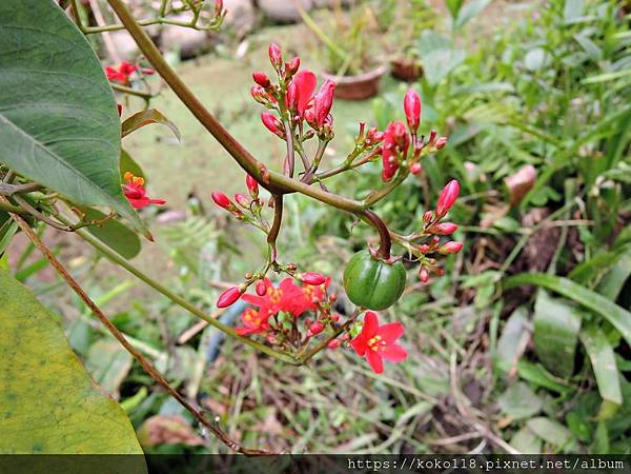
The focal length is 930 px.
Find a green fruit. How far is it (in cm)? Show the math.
Pixel: (373, 281)
Endpoints: (344, 271), (402, 292)
Span in pixels = √((402 - 344)² + (292 - 271)²) = 62 px
Physical span ≈ 2.4 cm
Distance = focal length × physical span / span in pixels = 930 × 2.4 / 62 = 36.0 cm
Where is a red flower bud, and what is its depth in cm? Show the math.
Pixel: (323, 102)
Endpoints: (318, 125), (328, 79)
Span in pixels = √((328 - 318)² + (125 - 79)²) = 47 px
Physical span ≈ 1.9 cm
Distance = focal length × physical span / span in pixels = 930 × 1.9 / 47 = 37.6 cm
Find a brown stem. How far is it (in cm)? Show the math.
Pixel: (382, 234)
Endpoints: (368, 209), (389, 257)
Span in pixels = √((389 - 368)² + (257 - 209)²) = 52 px
Physical span ≈ 1.9 cm
Distance = focal length × physical span / span in pixels = 930 × 1.9 / 52 = 34.0 cm
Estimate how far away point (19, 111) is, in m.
0.306
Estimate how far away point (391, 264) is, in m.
0.355
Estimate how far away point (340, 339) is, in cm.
44.7
